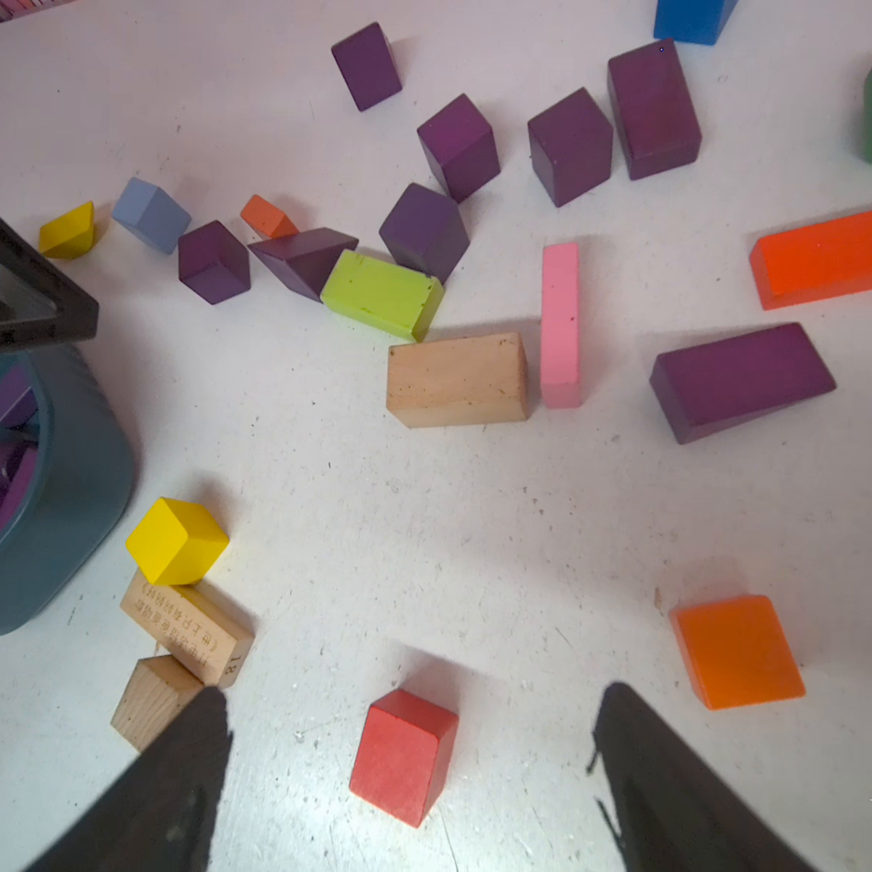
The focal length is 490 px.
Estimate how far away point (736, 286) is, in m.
0.213
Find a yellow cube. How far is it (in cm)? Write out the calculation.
Position in the image: (176, 543)
Edge pixels: (144, 517), (208, 570)
Size in pixels = sqrt((208 - 144)^2 + (570 - 517)^2) = 83 px
True size ≈ 4.2 cm
Depth = focal length * true size / size in pixels = 490 * 4.2 / 83 = 24.8 cm
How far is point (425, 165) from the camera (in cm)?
28.8
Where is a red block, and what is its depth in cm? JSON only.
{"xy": [408, 731], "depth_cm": 18.5}
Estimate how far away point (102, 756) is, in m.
0.262
